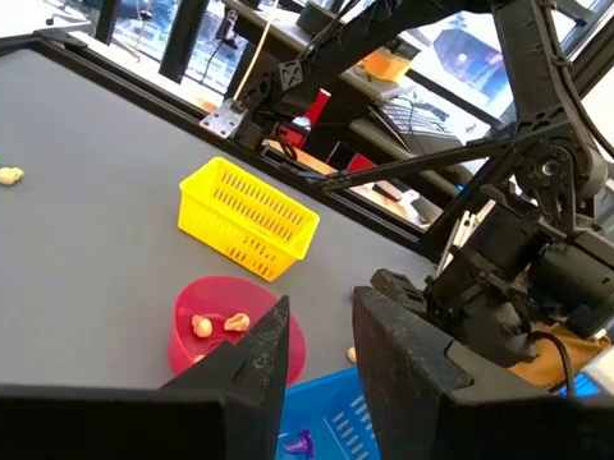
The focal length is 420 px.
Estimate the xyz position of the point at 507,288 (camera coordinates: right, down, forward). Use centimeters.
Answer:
(17.9, 5.3, 38.6)

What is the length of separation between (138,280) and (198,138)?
1.125 ft

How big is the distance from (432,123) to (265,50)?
527 mm

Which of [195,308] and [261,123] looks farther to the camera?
[261,123]

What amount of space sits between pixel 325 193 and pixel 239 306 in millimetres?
353

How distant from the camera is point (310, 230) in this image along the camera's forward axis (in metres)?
0.50

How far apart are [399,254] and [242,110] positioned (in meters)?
0.40

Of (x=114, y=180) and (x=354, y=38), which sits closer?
(x=114, y=180)

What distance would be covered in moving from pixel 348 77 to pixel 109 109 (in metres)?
0.58

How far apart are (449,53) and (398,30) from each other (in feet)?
11.01

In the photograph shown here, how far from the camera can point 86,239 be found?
1.249ft

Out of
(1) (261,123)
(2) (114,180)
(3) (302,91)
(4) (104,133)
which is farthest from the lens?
(1) (261,123)

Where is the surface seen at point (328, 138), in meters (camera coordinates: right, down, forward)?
(0.051, -0.231, 1.058)

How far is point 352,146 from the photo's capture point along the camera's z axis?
1039mm

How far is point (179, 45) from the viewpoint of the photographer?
2.18 meters

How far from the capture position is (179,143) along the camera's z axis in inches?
24.12

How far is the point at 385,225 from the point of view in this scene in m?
0.72

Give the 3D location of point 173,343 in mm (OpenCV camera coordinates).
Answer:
(-104, 87, 311)

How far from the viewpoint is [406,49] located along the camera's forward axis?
3.547 ft

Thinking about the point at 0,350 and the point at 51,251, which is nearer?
the point at 0,350

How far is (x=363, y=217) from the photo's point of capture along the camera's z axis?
2.348ft

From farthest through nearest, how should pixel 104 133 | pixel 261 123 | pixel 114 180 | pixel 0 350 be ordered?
pixel 261 123
pixel 104 133
pixel 114 180
pixel 0 350

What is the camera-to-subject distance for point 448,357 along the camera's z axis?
68mm
